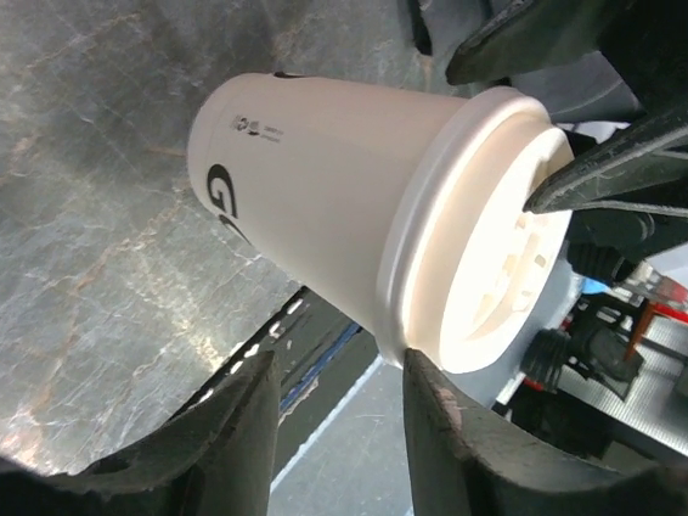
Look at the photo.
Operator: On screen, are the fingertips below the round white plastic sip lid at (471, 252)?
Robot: yes
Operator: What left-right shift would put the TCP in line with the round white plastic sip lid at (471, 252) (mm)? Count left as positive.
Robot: -33
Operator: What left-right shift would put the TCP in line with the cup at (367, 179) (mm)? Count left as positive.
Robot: -8
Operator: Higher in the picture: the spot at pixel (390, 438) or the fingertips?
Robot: the fingertips
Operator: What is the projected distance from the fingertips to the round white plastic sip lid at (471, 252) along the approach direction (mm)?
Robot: 11
